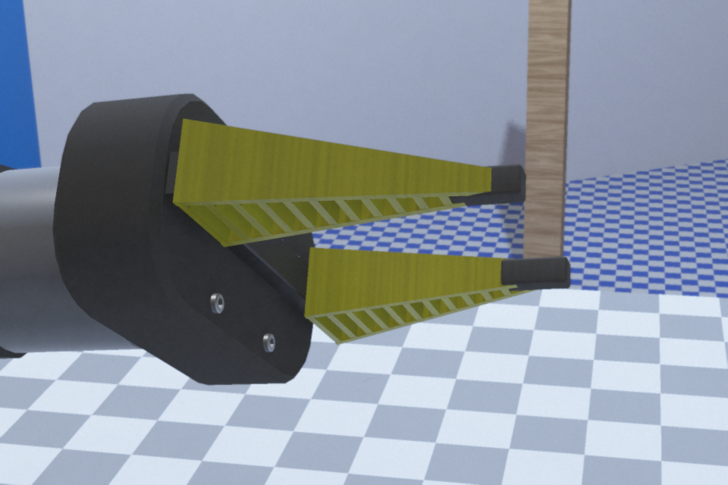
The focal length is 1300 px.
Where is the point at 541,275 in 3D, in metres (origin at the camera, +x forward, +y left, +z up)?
(0.341, -0.047, -0.009)

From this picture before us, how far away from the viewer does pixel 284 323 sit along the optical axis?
36.1cm

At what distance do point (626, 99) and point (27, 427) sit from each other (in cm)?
311.2

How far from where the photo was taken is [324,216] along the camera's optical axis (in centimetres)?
29.7

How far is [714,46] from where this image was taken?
11.713 ft

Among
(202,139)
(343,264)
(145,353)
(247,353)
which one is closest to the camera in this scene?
(202,139)

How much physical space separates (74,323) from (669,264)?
8.891ft

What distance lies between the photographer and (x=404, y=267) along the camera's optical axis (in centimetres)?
35.5

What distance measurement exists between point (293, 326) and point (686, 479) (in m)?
0.221

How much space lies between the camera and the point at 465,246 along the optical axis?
307.1 cm

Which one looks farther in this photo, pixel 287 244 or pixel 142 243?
pixel 287 244

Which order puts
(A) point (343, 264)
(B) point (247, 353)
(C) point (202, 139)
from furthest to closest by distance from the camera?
(A) point (343, 264), (B) point (247, 353), (C) point (202, 139)

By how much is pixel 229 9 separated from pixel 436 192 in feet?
9.309

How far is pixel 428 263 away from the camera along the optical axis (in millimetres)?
353

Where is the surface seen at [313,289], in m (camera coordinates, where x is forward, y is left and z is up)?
(0.361, 0.014, -0.013)

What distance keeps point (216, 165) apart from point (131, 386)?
336 mm

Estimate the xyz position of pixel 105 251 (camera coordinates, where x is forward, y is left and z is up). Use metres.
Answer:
(0.295, 0.059, -0.002)

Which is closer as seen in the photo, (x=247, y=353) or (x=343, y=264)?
(x=247, y=353)

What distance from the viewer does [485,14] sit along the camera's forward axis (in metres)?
3.293

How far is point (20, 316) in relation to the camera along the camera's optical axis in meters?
0.338

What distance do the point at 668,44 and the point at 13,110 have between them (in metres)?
2.064

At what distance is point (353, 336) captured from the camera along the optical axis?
1.239ft

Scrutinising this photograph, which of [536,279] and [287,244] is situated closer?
[536,279]
